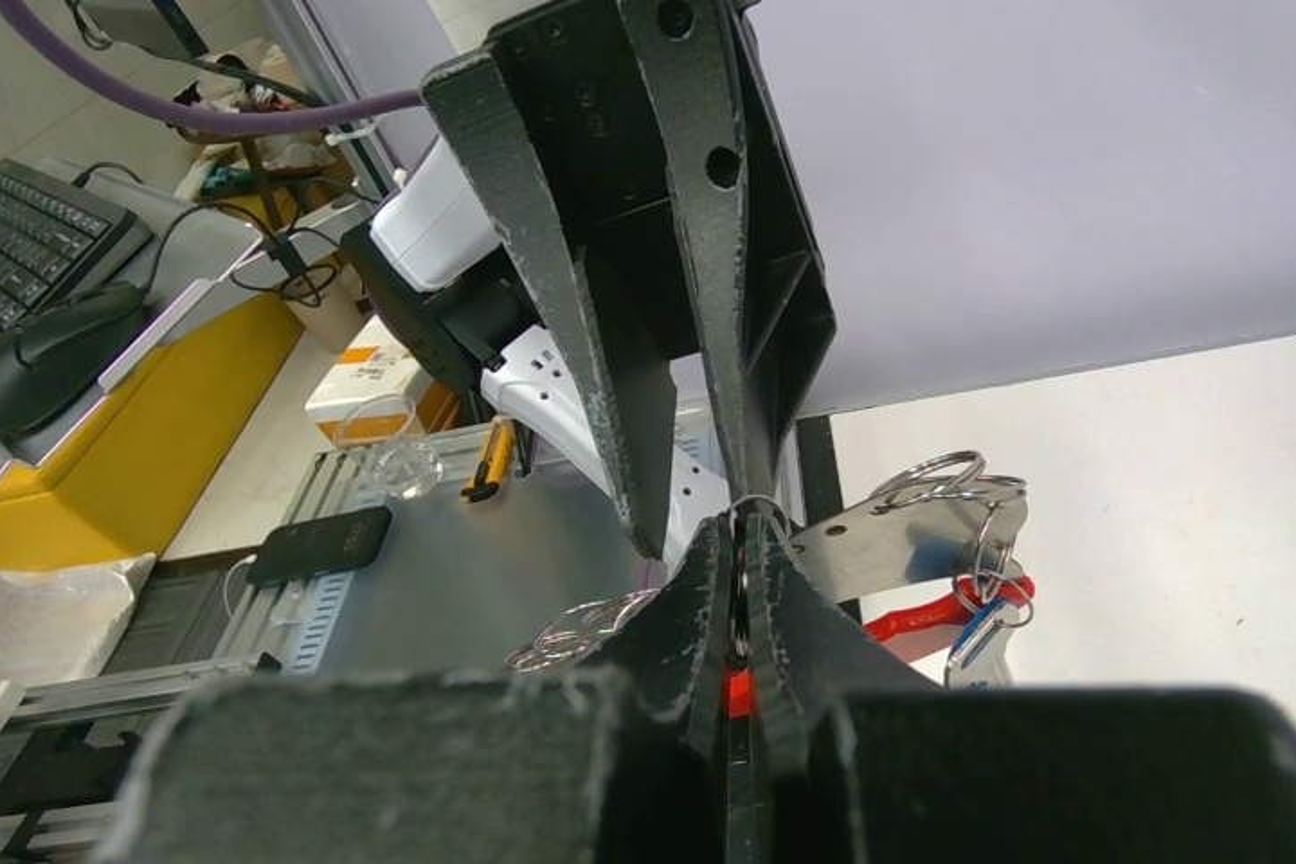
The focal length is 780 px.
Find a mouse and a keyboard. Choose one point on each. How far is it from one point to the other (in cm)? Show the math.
Mouse: at (49, 359), depth ≈ 41.7 cm
Keyboard: at (60, 234), depth ≈ 51.2 cm
Difference across the image ≈ 12.2 cm
Depth difference = 51.2 - 41.7 = 9.5 cm
Total distance = √(difference across the image² + depth difference²) = √(12.2² + 9.5²) = 15.5 cm
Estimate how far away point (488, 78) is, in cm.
17.9
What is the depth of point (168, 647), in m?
1.86
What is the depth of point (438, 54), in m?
0.61
